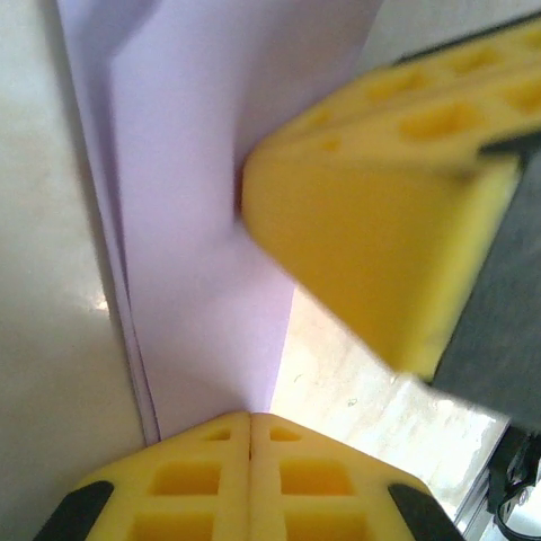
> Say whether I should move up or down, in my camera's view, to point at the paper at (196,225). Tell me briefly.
Camera frame says up.
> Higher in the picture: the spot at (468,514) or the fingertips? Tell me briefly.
The fingertips are higher in the picture.
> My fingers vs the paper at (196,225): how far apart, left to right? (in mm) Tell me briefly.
Looks like 9 millimeters to the left.
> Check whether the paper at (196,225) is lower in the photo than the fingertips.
No.
